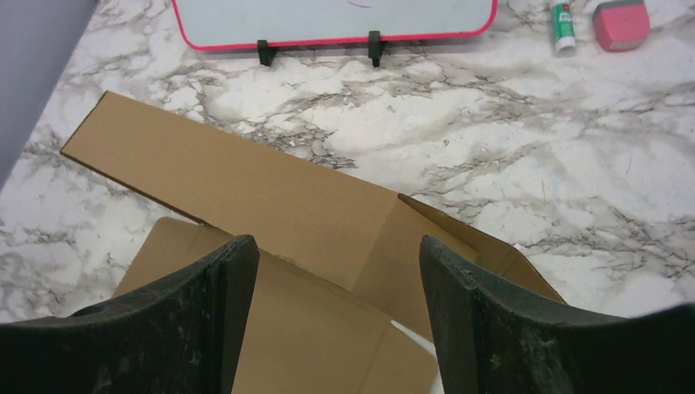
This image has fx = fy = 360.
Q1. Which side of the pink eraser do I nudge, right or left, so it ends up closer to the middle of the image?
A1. Right.

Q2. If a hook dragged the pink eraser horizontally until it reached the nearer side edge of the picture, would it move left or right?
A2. Right.

